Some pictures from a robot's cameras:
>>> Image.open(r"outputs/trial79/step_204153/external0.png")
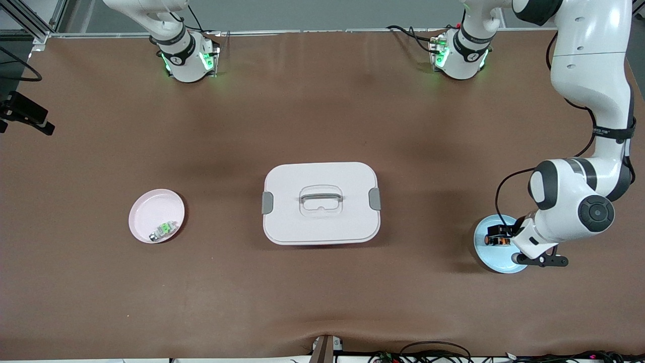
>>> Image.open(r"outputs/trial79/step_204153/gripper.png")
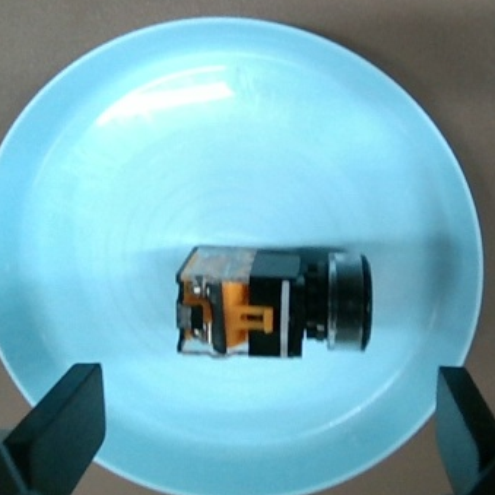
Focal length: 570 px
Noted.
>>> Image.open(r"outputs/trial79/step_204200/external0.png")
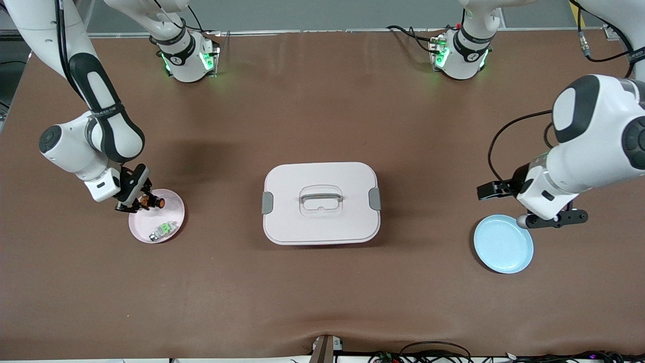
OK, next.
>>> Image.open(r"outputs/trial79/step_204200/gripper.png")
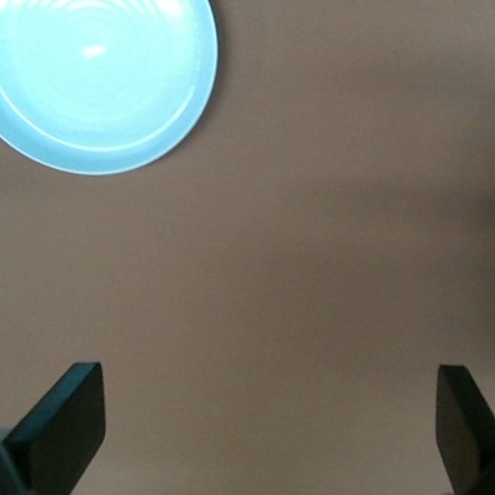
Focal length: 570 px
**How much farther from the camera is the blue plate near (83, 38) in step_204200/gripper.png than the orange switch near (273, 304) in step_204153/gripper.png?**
21.6 cm.

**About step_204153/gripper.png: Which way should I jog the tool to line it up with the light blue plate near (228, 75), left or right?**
Left.

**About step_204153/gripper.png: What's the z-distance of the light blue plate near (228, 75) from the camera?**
About 19.9 cm.

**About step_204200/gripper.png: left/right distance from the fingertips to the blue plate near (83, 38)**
Left by 14.9 cm.

